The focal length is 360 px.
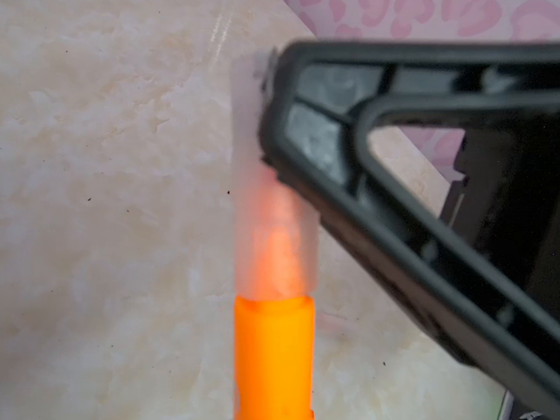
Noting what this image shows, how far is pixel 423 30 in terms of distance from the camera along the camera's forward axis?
1.963ft

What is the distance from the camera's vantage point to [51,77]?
336mm

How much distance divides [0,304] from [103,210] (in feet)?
0.310

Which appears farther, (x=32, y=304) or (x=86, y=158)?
(x=86, y=158)

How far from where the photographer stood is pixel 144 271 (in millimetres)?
276

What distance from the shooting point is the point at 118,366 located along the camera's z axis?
232mm

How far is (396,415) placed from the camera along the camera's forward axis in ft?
1.021

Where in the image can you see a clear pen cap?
(270, 226)

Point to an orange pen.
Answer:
(271, 361)

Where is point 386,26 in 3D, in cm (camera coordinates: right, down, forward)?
(17.4, -28.1, 63.0)

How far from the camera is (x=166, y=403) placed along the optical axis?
23.4cm

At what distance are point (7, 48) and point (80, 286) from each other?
0.231 metres

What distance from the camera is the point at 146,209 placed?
30.7cm

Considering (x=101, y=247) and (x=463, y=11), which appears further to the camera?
(x=463, y=11)

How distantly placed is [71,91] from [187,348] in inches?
9.75

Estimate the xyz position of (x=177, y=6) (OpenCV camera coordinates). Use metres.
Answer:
(-0.138, -0.251, 0.497)

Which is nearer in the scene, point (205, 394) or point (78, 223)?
point (205, 394)

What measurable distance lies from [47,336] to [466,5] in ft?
2.089

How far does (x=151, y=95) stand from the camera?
38.4 centimetres
